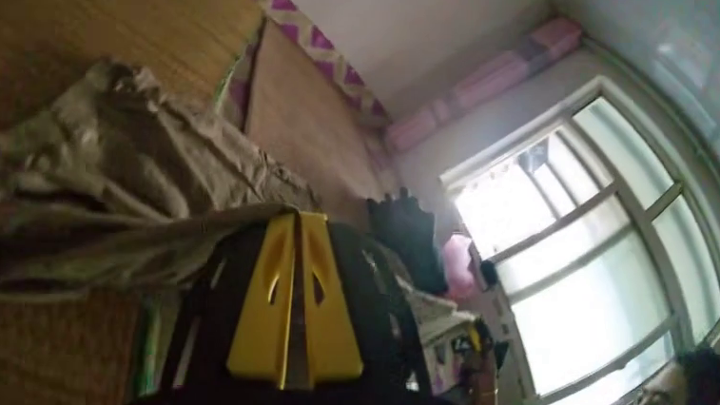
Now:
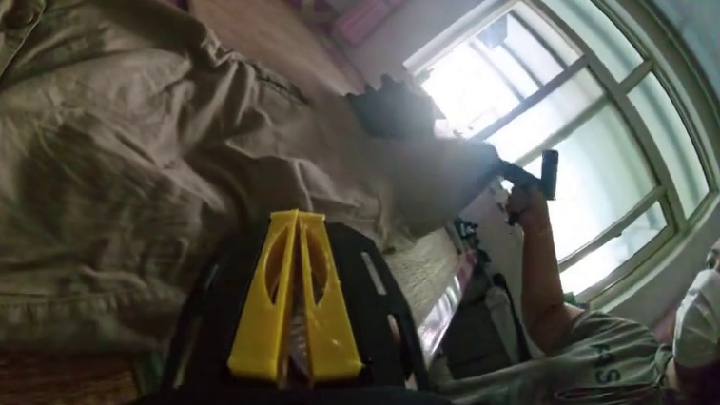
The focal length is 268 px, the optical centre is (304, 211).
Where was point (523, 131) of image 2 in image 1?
[547, 255]
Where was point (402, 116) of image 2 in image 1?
[407, 227]
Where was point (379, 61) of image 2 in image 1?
[419, 171]
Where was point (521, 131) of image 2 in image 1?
[544, 254]
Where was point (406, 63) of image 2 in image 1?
[443, 176]
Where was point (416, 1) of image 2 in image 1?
[463, 119]
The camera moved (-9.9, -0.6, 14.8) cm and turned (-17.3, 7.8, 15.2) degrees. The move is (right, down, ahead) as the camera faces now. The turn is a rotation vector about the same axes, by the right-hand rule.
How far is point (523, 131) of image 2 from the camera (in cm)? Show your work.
Match in image 1: (547, 255)
Lens distortion: too large to triangulate
Estimated depth ≈ 141.6 cm
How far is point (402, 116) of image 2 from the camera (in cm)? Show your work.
Match in image 1: (407, 227)
Lens distortion: too large to triangulate
Estimated depth ≈ 77.7 cm
